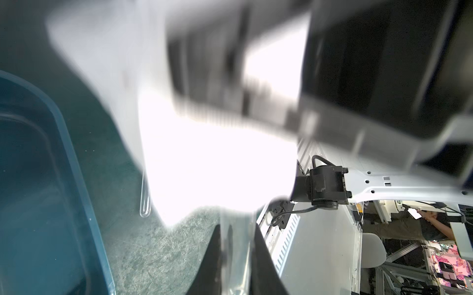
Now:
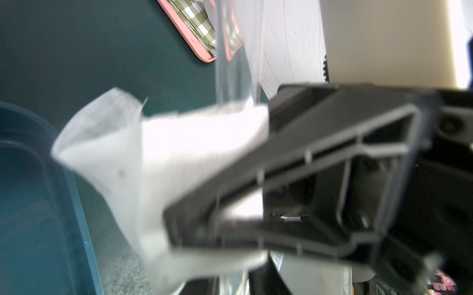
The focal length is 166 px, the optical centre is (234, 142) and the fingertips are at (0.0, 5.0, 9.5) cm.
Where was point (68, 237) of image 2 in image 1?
[74, 215]
